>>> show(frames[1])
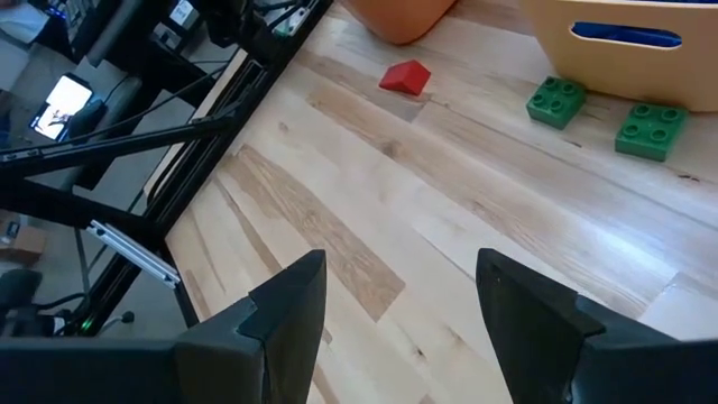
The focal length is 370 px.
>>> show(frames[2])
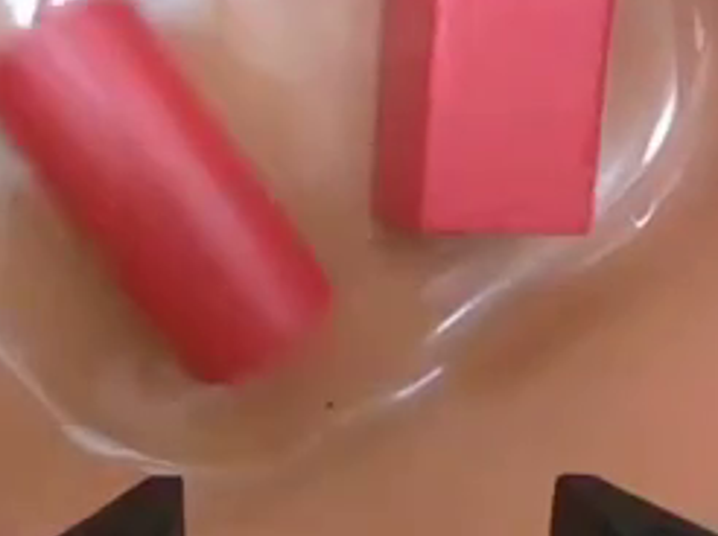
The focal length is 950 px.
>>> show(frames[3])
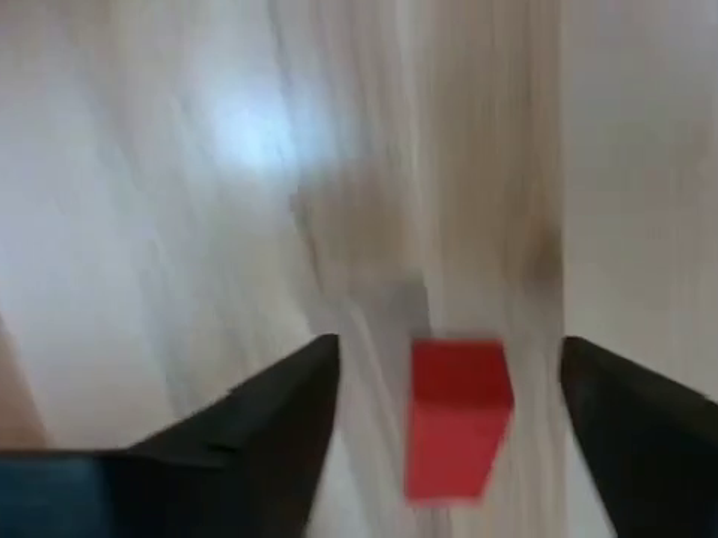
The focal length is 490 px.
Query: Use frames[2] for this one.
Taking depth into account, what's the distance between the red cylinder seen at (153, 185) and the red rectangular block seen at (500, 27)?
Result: Approx. 5.9 cm.
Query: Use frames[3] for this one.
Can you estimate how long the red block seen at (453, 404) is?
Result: Approx. 4.8 cm.
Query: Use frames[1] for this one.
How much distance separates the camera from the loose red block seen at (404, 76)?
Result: Approx. 41.0 cm.
